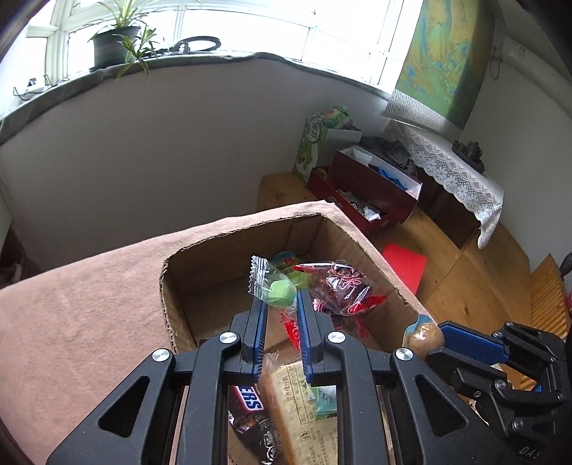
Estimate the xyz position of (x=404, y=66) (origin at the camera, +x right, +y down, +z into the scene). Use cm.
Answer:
(52.6, -73.3, 66.6)

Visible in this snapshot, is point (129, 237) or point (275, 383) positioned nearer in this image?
point (275, 383)

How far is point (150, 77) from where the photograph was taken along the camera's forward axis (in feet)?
1.199

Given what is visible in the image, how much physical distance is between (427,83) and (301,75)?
0.796 metres

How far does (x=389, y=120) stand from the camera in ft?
3.113

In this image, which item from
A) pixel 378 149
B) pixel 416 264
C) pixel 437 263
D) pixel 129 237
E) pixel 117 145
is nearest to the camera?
pixel 117 145

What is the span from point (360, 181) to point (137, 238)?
2.603 ft

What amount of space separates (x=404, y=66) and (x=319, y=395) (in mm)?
1119

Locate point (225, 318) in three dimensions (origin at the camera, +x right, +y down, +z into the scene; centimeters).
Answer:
(-5.4, 7.8, 18.6)

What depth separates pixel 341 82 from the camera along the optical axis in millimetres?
669

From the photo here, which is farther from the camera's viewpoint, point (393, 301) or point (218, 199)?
point (218, 199)

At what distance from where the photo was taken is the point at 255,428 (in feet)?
0.339

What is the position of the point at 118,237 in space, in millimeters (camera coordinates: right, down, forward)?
(-580, 12, 611)

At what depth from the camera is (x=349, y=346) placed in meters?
0.072

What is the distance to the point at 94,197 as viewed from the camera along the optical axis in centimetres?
47.1

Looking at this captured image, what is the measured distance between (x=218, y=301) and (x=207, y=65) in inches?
22.27

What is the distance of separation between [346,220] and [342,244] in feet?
0.360

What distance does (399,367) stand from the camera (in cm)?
5.8

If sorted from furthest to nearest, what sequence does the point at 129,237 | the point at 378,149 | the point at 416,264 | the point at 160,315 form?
1. the point at 378,149
2. the point at 129,237
3. the point at 416,264
4. the point at 160,315

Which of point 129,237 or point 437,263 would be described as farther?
point 437,263

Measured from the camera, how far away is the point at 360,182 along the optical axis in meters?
0.674

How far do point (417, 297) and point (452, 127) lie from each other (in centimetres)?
160.4

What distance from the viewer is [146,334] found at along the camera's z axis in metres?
0.157
